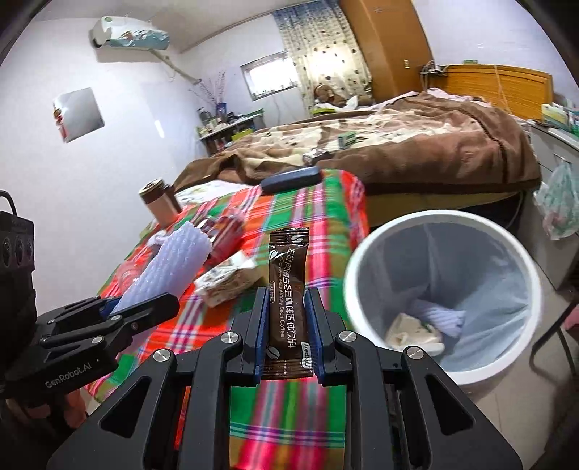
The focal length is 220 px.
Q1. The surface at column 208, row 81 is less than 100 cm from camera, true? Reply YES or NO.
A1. NO

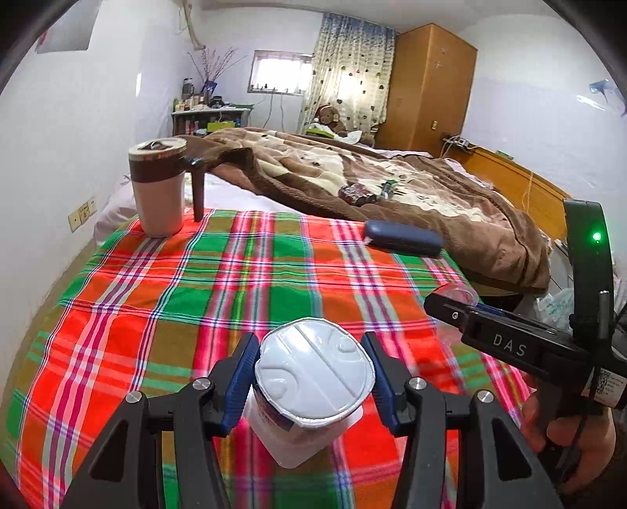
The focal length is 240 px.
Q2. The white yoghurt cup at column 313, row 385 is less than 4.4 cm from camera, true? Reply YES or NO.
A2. NO

